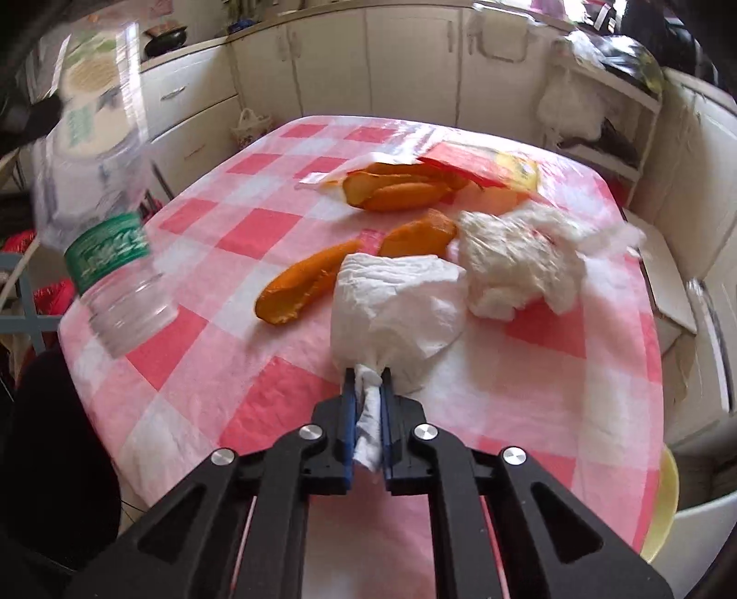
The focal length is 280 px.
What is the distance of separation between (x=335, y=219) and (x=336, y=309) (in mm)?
116

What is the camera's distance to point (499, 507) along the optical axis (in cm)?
5.5

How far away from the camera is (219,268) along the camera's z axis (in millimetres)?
189

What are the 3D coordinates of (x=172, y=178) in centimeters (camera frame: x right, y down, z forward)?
(-89.5, -59.9, 95.7)

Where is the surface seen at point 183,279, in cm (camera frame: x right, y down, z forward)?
(-14.5, -2.3, 18.5)

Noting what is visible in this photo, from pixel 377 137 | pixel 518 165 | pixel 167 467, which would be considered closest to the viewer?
pixel 167 467

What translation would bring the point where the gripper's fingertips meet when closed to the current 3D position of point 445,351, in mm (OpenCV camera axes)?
(37, -15, 10)

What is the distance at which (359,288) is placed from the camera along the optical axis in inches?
4.68

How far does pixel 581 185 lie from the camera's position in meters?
0.238

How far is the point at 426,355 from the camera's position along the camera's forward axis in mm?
119

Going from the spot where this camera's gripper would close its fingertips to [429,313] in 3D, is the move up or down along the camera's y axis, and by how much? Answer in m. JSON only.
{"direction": "up", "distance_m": 0.035}

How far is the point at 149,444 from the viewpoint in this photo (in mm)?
108

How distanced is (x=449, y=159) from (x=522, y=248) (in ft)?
0.384

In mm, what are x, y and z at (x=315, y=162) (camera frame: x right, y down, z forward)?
(-60, -166, 283)

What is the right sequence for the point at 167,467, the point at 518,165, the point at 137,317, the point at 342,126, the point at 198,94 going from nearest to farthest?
the point at 137,317 < the point at 167,467 < the point at 518,165 < the point at 342,126 < the point at 198,94

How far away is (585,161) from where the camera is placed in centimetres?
71.3

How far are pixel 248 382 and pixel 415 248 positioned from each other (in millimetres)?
120

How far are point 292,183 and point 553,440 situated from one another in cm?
29.4

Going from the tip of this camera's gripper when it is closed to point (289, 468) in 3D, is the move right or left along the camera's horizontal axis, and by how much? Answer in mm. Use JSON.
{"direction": "left", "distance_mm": 21}

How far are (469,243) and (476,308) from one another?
1.40 inches

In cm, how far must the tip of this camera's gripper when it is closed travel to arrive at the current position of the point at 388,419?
4.3

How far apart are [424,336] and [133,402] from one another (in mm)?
176

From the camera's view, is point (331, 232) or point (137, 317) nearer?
point (137, 317)

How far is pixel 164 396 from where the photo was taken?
0.128 metres

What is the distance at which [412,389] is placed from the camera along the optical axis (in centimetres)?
12.6

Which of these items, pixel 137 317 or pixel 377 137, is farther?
pixel 377 137

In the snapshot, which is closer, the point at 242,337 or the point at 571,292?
the point at 571,292
